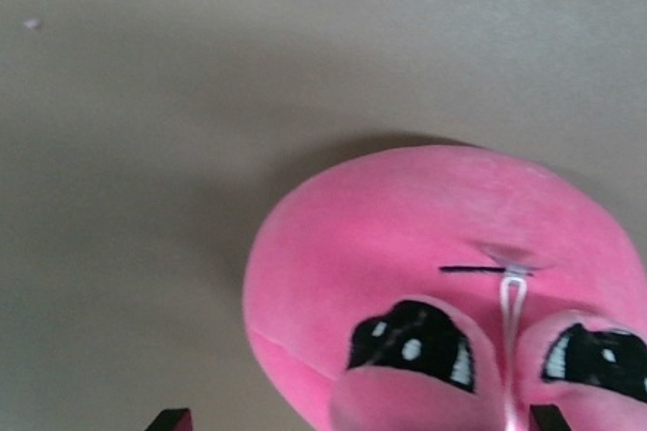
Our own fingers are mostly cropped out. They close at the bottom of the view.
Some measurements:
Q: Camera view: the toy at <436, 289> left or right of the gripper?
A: right
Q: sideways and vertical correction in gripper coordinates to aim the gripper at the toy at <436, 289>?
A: You'd move 0.9 inches right and 1.2 inches up.
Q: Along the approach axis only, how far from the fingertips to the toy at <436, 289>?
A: The toy at <436, 289> is 1.1 inches ahead.
